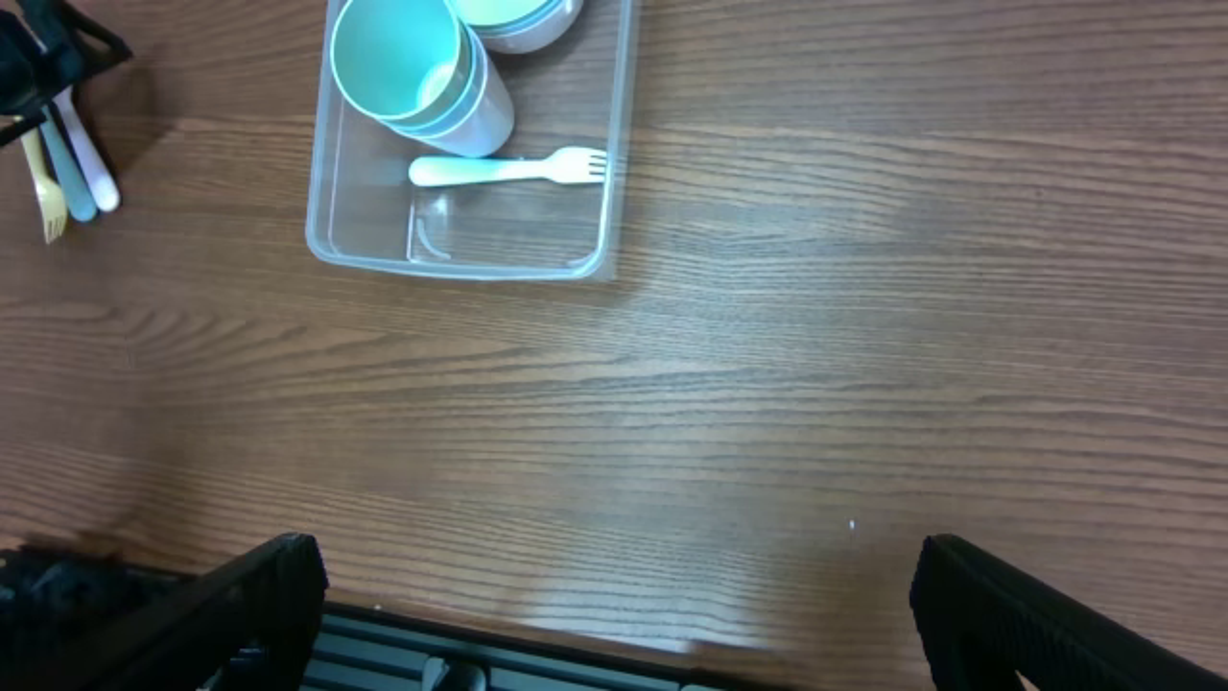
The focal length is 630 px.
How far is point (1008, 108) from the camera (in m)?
0.392
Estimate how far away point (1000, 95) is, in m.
0.393
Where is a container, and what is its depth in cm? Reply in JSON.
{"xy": [509, 231], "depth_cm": 45.0}
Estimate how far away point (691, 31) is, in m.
0.432
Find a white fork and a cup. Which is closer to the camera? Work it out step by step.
White fork: pixel (578, 164), depth ≈ 42.5 cm
Cup: pixel (415, 75), depth ≈ 38.5 cm
Compare the depths: 38.5 < 42.5
Closer: cup
